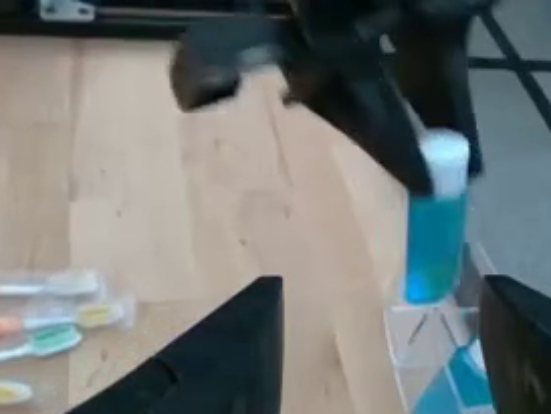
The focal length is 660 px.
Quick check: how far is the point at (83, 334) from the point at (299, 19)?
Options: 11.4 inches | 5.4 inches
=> 11.4 inches
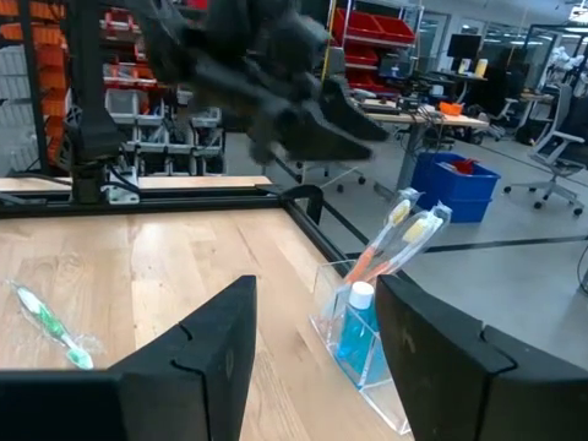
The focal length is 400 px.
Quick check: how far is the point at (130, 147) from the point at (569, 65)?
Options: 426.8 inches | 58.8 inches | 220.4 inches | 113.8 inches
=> 220.4 inches
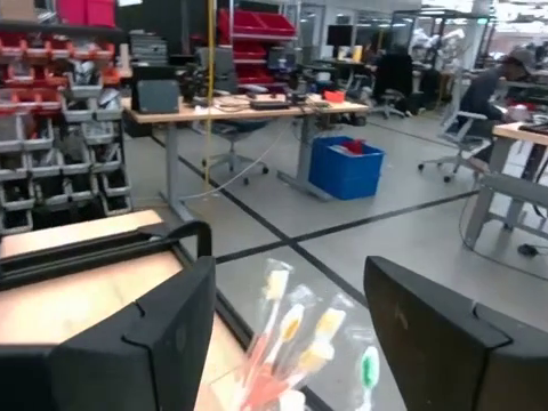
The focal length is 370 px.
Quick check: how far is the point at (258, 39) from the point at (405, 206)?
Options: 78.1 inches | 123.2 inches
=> 123.2 inches
